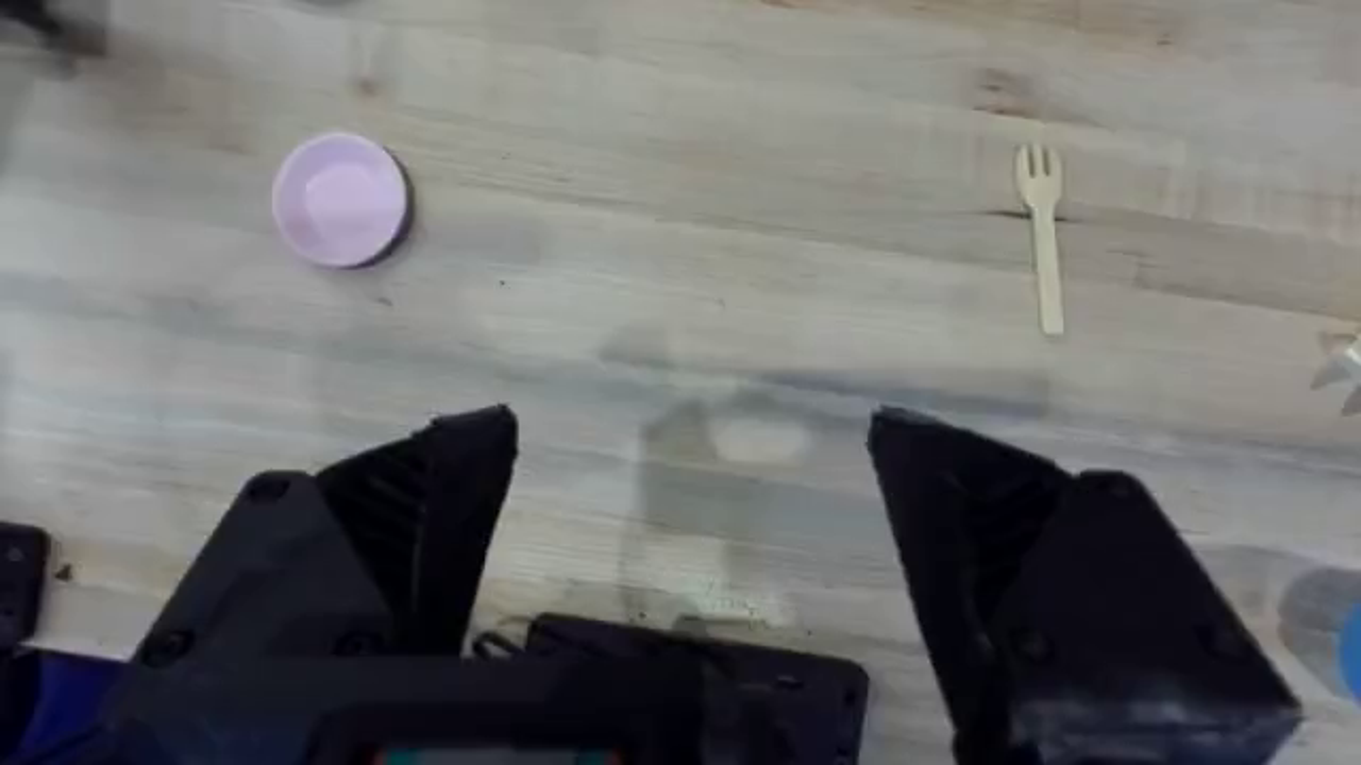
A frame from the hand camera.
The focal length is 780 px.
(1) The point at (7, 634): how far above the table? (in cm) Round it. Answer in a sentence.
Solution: The point at (7, 634) is 2 centimetres above the table.
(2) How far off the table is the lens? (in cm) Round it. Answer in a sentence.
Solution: The lens's height over the table is 47 centimetres.
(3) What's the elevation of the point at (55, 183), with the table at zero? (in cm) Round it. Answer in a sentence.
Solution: Measured up from the table, the point at (55, 183) is at 0 centimetres.
